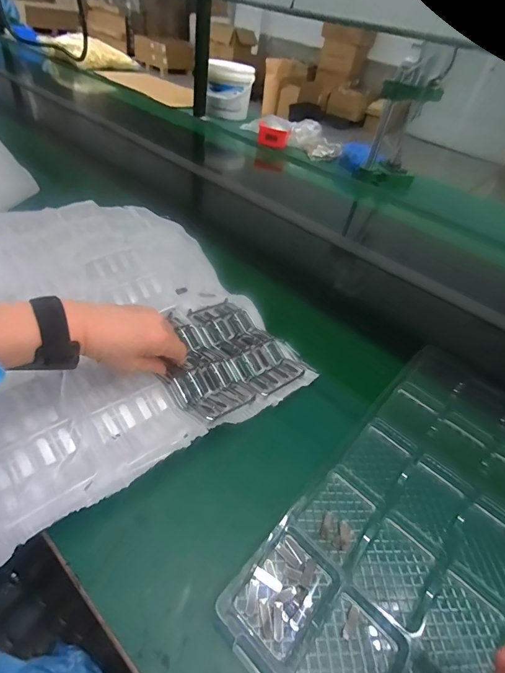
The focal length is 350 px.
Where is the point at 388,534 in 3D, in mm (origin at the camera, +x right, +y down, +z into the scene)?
(149, 216, 380)

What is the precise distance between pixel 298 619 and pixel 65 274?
0.535 meters

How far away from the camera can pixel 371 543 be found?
36.9cm

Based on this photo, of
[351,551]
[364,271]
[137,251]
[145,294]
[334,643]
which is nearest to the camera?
[334,643]

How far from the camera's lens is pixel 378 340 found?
1.664 meters

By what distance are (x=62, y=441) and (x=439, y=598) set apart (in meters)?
0.408

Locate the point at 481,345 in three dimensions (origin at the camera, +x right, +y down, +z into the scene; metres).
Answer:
(0.986, 0.038, 1.510)

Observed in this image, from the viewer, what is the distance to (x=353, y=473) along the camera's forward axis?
423 millimetres

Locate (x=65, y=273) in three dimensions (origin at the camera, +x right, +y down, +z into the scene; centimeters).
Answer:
(-29.1, -9.8, 54.5)

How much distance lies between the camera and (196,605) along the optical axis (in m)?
0.312

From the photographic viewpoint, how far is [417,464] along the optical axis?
17.48 inches

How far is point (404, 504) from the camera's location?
1.333 ft

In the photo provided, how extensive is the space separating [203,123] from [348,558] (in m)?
1.910

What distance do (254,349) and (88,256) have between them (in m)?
0.318

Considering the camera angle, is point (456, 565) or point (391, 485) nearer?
point (456, 565)

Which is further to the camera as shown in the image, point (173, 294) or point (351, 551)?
point (173, 294)

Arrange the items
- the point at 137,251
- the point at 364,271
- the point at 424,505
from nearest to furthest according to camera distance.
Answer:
the point at 424,505, the point at 137,251, the point at 364,271

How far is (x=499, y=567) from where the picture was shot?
1.208ft

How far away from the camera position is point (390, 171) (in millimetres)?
1278

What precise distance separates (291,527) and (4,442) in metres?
0.301

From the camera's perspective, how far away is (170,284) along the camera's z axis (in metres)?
0.552

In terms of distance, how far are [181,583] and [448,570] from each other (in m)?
0.269

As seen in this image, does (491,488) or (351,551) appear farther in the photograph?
(491,488)
